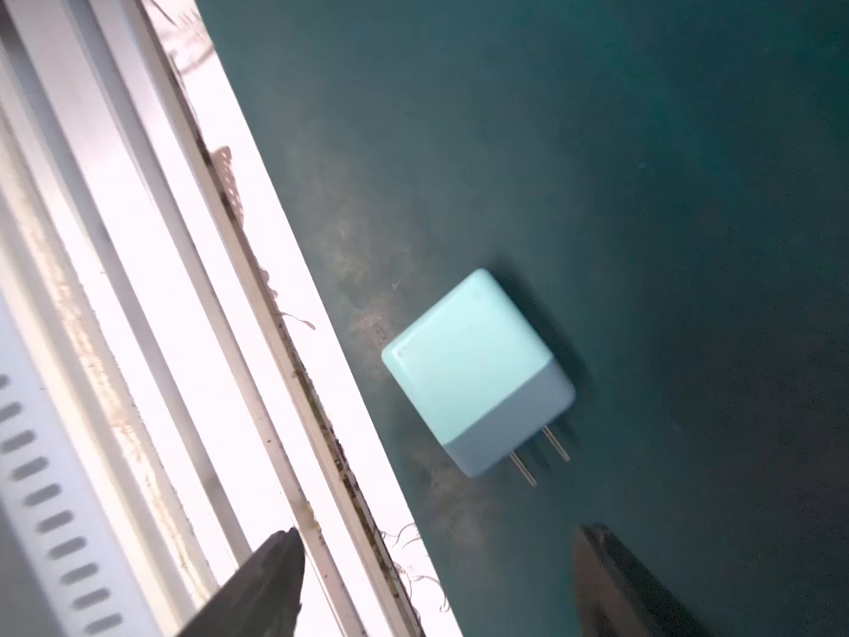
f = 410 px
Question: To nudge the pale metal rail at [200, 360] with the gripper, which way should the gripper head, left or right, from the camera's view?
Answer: left

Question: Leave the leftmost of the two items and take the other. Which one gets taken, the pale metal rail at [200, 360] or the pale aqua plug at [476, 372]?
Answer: the pale aqua plug

